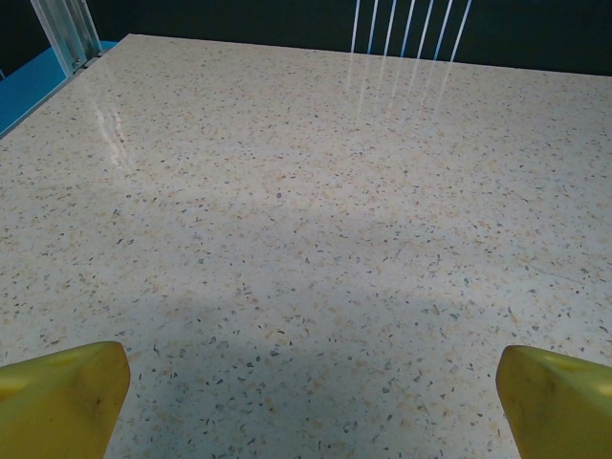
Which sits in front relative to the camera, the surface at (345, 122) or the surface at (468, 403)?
the surface at (468, 403)
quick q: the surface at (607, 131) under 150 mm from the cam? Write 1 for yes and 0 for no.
0
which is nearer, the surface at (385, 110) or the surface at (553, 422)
the surface at (553, 422)
